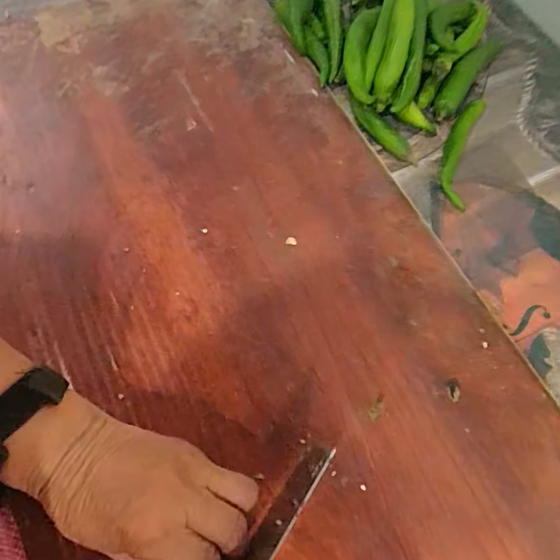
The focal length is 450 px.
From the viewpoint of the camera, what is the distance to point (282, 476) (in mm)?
317

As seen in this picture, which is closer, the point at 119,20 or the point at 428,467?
the point at 428,467

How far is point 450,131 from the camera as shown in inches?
18.78

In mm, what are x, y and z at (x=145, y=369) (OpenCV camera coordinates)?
(-103, 68, 345)

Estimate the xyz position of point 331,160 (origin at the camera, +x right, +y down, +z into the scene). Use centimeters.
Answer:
(5.0, -11.7, 44.1)

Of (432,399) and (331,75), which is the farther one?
(331,75)

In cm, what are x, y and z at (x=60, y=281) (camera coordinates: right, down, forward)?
(-18.1, 0.1, 37.3)

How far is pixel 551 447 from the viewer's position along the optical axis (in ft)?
1.088

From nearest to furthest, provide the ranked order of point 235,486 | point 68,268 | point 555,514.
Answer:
point 235,486 < point 555,514 < point 68,268

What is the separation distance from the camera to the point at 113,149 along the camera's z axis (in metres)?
0.442

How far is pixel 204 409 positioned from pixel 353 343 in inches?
4.99

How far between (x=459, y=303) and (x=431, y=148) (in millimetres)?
178

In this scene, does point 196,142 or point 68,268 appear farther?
point 196,142

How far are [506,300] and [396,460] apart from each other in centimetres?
17.3

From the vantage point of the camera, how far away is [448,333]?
1.213 ft

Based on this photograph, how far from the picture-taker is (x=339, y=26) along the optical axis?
0.497 meters

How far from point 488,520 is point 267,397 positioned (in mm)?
174

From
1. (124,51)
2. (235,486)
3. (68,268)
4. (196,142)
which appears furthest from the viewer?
(124,51)

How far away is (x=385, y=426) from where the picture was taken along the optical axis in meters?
0.335

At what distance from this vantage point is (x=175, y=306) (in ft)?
1.204

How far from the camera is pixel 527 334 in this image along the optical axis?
1.257 ft

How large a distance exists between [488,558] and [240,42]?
1.748 ft

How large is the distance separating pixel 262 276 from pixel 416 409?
6.34 inches
